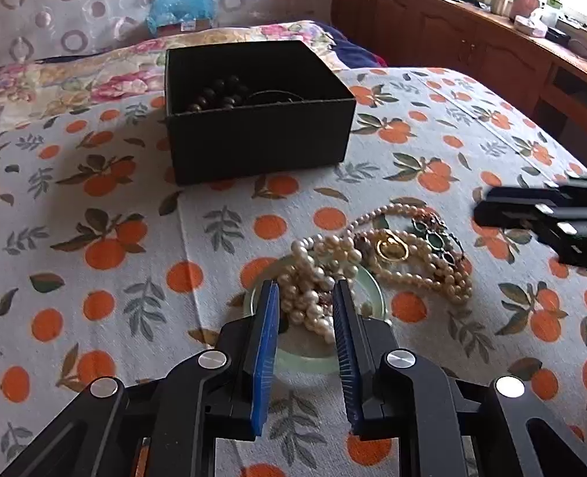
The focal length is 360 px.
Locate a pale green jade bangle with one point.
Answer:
(308, 359)

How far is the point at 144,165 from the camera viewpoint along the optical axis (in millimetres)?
250

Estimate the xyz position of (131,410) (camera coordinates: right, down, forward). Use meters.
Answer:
(-0.036, 0.039, 0.068)

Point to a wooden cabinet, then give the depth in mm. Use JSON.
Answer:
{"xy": [453, 40], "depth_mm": 1281}

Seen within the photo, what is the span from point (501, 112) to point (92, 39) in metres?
2.007

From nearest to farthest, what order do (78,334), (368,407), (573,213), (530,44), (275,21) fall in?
(368,407) < (573,213) < (78,334) < (530,44) < (275,21)

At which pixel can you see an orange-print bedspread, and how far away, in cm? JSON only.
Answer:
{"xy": [75, 272], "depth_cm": 18.4}

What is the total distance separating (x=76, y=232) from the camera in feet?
0.670

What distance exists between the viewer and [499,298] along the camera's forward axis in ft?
0.643

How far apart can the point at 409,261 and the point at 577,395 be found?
14.4 centimetres

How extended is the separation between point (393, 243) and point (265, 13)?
2.085 metres

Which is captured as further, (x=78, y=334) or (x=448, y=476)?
(x=78, y=334)

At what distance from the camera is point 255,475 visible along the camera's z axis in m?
0.129

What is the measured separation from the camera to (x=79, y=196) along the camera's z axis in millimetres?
224

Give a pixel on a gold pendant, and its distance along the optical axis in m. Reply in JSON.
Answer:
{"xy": [392, 249], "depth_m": 0.214}

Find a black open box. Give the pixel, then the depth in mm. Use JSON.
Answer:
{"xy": [258, 110], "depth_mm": 210}

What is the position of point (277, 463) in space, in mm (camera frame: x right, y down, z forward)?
(-8, 99, 133)

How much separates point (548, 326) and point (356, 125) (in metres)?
0.231

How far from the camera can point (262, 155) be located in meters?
0.238

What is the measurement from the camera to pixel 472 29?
3.823 ft

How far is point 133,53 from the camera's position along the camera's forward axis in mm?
1072

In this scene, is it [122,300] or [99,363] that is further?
[122,300]
